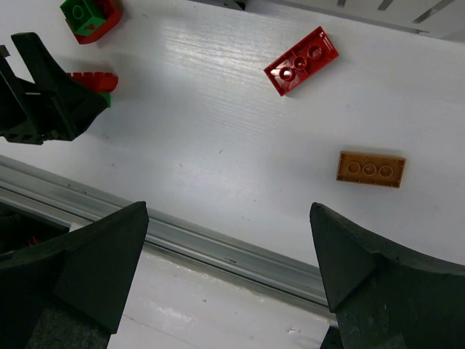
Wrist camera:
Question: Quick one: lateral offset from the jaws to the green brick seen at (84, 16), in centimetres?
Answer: 16.3 cm left.

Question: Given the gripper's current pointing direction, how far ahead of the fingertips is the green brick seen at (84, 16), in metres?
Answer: ~0.242 m.

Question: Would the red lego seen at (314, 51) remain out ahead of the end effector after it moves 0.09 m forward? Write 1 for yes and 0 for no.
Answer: 1

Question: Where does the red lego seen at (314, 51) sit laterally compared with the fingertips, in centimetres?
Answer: 7.5 cm right.

